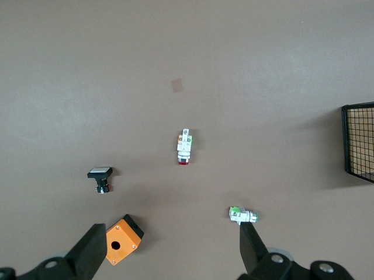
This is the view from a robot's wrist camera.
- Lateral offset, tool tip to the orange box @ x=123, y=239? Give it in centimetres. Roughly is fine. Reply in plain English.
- The lateral move that lines the hand up with the orange box @ x=123, y=239 is 14 centimetres to the left.
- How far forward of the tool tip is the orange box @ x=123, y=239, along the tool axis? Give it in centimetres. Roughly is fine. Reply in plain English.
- Counting only the direction the gripper points, the orange box @ x=123, y=239 is ahead of the jaw tips by 34 centimetres.
